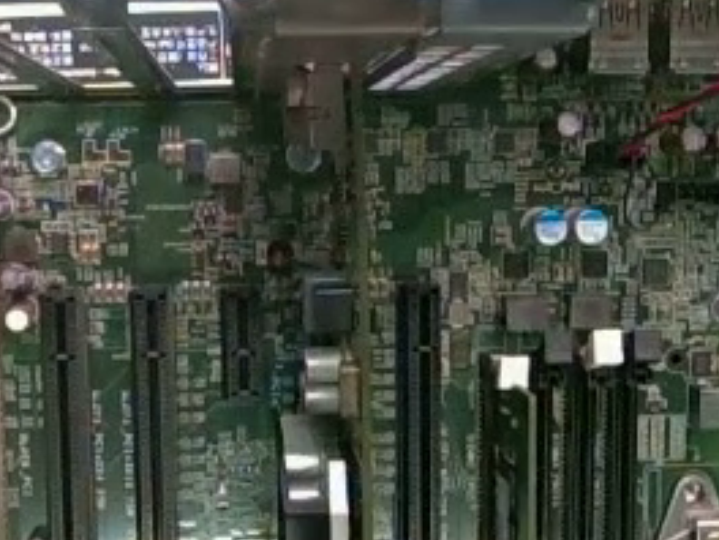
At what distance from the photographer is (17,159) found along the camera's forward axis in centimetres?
24.1

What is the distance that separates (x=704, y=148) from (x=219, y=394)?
125mm

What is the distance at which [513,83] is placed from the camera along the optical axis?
0.824 feet

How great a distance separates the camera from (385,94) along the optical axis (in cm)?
24.2

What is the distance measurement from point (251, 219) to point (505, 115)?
6.3cm

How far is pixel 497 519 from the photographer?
25.7 centimetres

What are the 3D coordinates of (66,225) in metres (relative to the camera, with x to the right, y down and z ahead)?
(-0.067, -0.010, 0.243)

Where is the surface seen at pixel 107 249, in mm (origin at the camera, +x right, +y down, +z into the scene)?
(-58, -5, 244)

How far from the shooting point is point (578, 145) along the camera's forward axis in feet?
0.832

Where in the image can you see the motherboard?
(192, 426)

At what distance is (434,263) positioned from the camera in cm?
25.3

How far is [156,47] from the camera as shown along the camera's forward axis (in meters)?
0.167

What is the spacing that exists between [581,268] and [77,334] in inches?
4.65

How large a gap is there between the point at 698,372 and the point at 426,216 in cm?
7.6

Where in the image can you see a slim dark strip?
[317,426]

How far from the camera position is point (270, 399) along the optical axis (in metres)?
0.251
